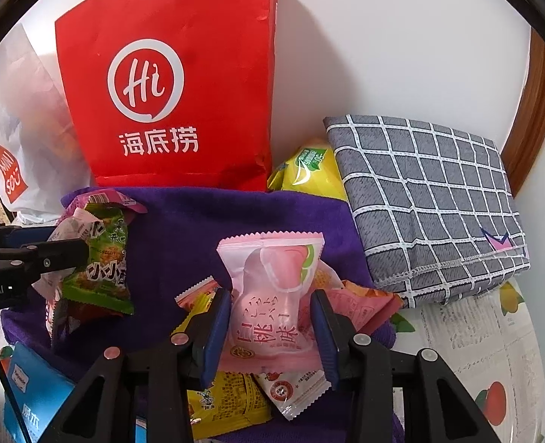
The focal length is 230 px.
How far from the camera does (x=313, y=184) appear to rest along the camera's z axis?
237mm

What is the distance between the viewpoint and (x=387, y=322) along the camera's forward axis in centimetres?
13.0

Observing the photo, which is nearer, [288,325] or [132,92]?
[288,325]

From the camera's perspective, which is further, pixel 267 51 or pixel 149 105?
pixel 149 105

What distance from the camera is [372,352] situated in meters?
0.06

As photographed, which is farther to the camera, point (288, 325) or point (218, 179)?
point (218, 179)

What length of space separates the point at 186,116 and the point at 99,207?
0.11 metres

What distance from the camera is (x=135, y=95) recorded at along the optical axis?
0.540 ft

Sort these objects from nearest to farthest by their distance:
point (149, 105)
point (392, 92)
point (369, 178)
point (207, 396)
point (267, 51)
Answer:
point (207, 396) < point (267, 51) < point (149, 105) < point (369, 178) < point (392, 92)

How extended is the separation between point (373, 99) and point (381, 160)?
10.2 centimetres

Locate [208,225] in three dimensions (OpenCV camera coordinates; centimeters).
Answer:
(-6.5, 0.4, 23.4)

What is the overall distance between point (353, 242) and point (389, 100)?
221mm

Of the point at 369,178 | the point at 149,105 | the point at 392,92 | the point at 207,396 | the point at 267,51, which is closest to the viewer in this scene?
the point at 207,396

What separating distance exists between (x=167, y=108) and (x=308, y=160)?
0.516 feet

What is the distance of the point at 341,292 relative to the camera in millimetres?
128

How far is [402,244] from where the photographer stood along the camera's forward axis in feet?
0.59

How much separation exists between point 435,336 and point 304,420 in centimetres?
14.2

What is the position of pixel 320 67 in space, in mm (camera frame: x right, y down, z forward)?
(60, -196, 243)

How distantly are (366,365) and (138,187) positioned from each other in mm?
270

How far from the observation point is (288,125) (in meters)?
0.30

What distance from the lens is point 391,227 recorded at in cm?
18.8

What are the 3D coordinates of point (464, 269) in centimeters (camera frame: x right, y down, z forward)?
(19.2, 4.4, 17.0)

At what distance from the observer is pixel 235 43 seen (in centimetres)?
14.2
